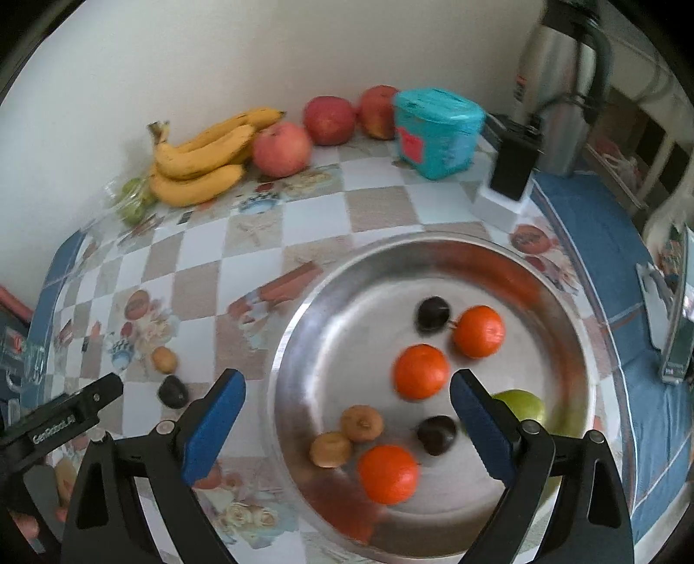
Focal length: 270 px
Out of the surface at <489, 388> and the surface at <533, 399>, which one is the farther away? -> The surface at <489, 388>.
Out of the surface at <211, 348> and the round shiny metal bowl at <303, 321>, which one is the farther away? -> The surface at <211, 348>.
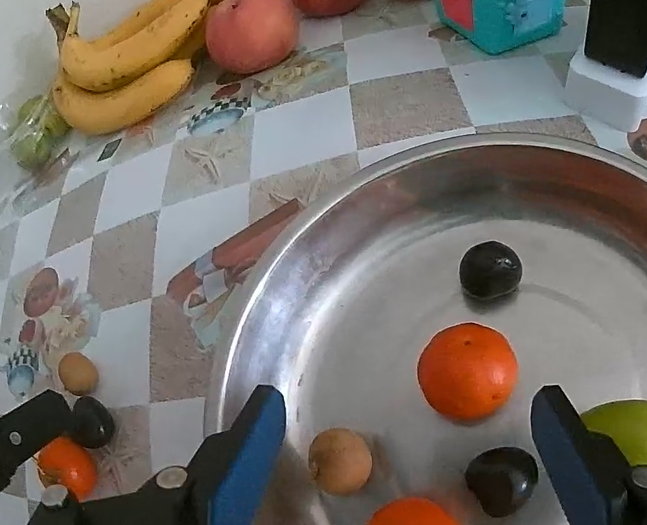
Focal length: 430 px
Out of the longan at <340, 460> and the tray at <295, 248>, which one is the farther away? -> The tray.
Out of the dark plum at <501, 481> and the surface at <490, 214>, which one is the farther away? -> The surface at <490, 214>.
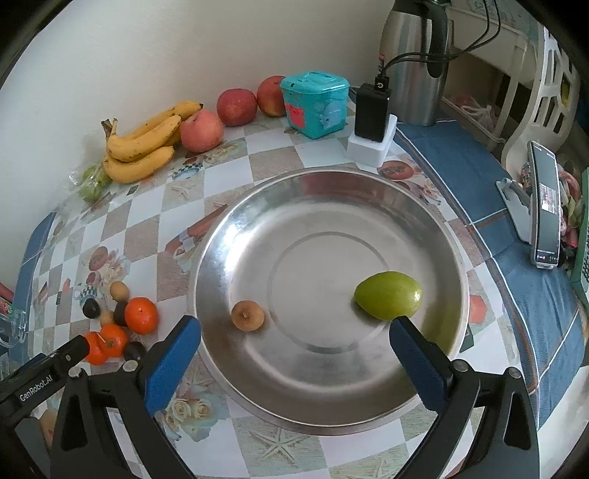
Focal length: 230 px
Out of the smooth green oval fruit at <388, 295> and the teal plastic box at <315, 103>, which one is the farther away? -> The teal plastic box.
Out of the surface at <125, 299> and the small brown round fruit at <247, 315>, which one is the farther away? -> The surface at <125, 299>.
